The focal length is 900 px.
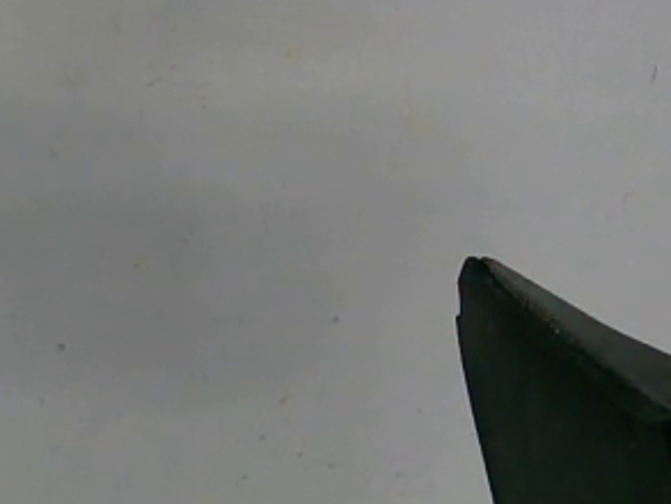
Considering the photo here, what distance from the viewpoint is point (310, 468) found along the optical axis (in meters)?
0.416

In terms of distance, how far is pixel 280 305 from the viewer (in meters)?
0.394

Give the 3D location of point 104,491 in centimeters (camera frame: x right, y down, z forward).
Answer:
(-9.5, 9.8, 36.8)

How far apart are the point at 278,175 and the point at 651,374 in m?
0.292

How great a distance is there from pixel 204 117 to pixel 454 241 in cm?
14.0

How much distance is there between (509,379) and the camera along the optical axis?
0.128 meters

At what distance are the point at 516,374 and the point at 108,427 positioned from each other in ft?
0.892

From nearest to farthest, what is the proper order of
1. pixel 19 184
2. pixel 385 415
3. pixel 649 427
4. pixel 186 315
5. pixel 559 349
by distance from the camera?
1. pixel 649 427
2. pixel 559 349
3. pixel 19 184
4. pixel 186 315
5. pixel 385 415

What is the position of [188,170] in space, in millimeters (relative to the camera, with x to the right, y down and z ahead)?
(-60, -33, 362)

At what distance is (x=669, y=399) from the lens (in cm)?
9.2

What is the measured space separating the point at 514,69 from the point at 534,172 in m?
0.052

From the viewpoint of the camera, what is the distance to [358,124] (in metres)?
0.398

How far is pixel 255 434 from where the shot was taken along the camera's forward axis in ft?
1.308

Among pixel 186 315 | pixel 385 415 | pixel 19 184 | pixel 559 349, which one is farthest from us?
pixel 385 415

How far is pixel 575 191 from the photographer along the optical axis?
468 mm

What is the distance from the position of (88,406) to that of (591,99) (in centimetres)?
28.7

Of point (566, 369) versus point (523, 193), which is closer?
point (566, 369)

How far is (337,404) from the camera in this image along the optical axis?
417mm

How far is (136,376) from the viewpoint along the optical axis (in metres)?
0.366

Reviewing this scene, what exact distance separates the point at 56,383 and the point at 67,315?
28 mm

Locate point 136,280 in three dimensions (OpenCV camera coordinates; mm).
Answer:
(-81, 12, 359)

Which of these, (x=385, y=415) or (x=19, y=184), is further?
(x=385, y=415)

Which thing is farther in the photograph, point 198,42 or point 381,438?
point 381,438
